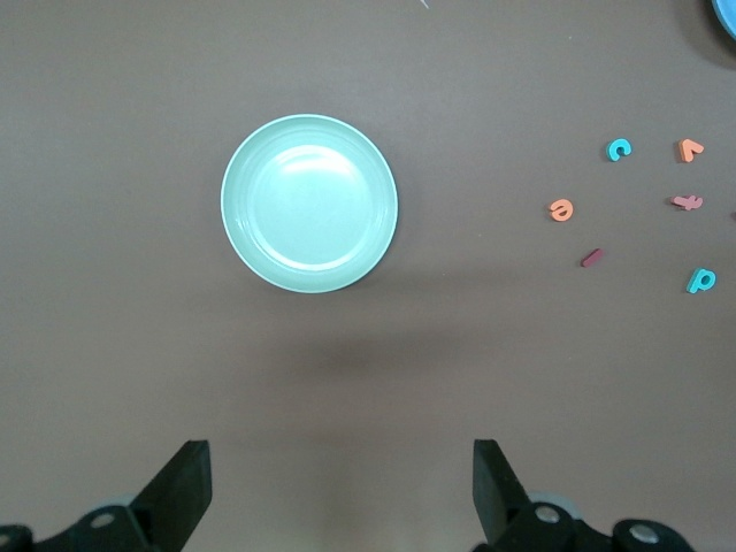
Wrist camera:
Query: Range to point column 360, row 257?
Result: 52.0 cm
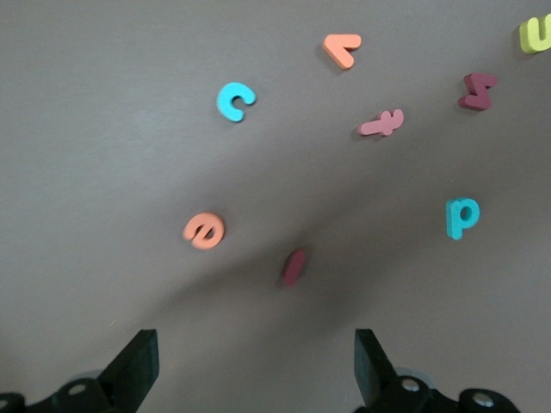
Query: Range to point column 475, row 172?
Result: 26.4 cm
